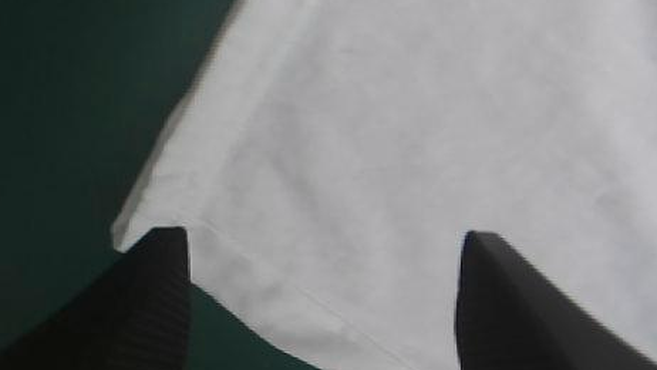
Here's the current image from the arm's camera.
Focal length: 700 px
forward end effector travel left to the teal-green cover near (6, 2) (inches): 4
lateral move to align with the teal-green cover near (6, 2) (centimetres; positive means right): -10
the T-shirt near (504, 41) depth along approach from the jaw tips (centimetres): 9
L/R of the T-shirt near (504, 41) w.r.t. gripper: right
